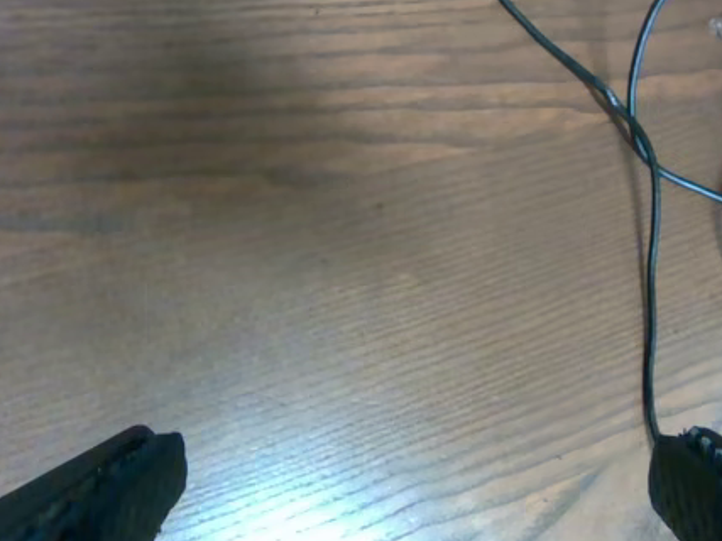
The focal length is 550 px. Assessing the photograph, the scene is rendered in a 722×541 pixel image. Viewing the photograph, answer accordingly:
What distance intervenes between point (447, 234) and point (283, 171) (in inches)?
3.35

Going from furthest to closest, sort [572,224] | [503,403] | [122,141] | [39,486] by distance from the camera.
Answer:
[572,224] → [503,403] → [122,141] → [39,486]

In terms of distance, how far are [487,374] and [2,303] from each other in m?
0.209

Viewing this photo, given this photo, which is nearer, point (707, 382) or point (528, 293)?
point (528, 293)

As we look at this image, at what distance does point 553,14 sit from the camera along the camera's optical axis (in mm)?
308

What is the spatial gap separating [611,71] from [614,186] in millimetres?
72

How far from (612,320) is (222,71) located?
23.7 centimetres

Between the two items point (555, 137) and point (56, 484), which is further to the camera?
point (555, 137)

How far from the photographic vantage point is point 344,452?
249mm

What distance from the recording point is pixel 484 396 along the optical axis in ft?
0.880

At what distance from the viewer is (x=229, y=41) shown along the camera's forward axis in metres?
0.261

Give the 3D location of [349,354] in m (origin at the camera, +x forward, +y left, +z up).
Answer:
(0.256, 0.005, -0.039)

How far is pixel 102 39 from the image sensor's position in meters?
0.248

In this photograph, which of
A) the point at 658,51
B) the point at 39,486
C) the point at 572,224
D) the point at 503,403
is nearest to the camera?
the point at 39,486

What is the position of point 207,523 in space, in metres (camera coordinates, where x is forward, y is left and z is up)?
(0.233, 0.062, -0.104)

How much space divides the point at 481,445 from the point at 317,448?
0.080 m

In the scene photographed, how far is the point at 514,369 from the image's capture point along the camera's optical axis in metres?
0.274

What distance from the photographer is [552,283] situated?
0.285m

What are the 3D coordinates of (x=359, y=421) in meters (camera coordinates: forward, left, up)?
(0.253, 0.000, -0.069)

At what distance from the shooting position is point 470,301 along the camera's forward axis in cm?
27.3

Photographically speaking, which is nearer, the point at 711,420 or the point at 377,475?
the point at 377,475

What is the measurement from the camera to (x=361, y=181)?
0.268 metres

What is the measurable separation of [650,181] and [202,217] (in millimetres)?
251
